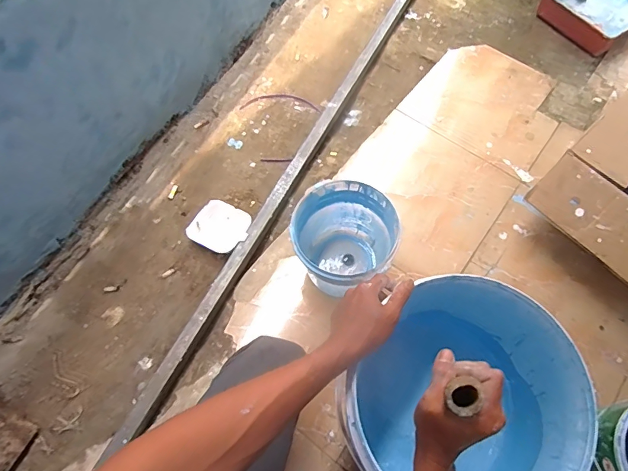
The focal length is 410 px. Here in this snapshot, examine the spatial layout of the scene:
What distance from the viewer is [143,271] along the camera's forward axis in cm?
98.8

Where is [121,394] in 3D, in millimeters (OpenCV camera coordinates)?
(-386, 322, 870)

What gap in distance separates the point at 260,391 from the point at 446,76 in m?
1.111

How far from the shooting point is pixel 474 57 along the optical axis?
1.238 m

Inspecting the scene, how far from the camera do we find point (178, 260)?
99.4 cm

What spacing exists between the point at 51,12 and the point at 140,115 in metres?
0.306

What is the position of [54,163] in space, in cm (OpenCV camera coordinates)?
(-52.9, -14.8, 89.6)

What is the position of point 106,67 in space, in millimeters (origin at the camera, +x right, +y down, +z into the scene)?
(-425, -349, 894)

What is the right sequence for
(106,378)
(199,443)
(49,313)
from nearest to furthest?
(199,443) → (106,378) → (49,313)

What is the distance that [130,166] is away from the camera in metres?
1.094

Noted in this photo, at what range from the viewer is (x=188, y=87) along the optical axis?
1153mm

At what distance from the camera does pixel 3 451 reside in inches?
32.50

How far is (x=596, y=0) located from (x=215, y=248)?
1470mm

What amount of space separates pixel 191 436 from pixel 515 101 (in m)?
1.194

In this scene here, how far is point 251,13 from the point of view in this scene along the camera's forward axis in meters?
1.255

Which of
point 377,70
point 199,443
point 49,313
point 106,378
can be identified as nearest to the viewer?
point 199,443

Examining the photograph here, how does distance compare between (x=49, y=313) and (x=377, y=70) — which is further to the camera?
(x=377, y=70)

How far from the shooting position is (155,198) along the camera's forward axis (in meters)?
1.080

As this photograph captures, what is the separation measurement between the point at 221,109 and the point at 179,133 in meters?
0.134

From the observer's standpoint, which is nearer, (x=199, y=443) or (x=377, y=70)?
(x=199, y=443)

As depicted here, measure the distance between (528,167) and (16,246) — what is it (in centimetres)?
121.2

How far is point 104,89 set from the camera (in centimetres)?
91.6

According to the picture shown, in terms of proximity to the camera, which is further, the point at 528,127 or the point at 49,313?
the point at 528,127
